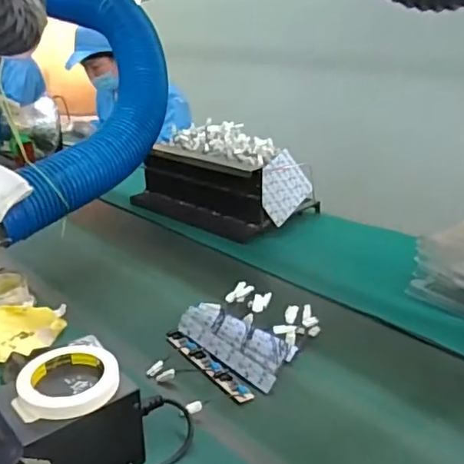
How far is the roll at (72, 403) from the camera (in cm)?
57.4
